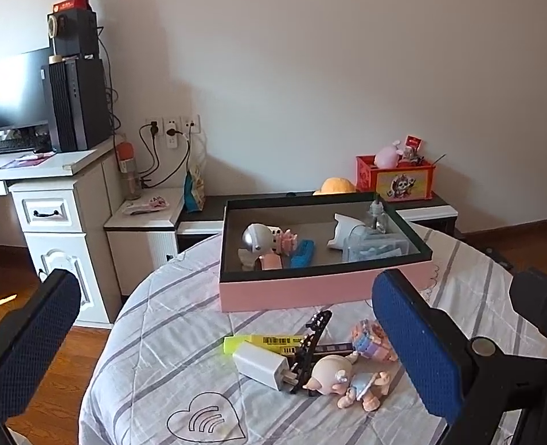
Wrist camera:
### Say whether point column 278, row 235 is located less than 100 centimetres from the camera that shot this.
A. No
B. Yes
B.

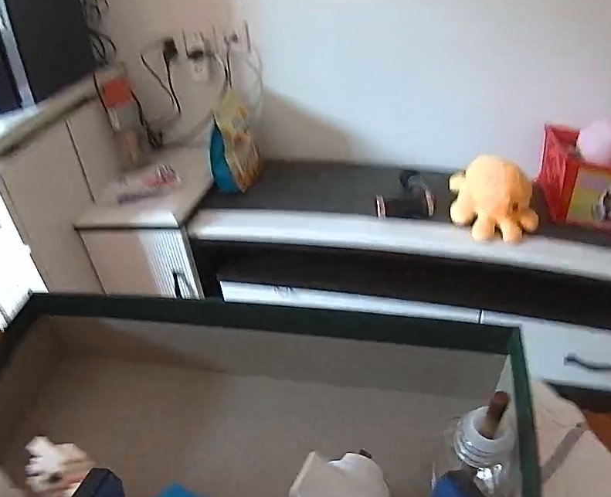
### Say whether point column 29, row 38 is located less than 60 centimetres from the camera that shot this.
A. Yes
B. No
B.

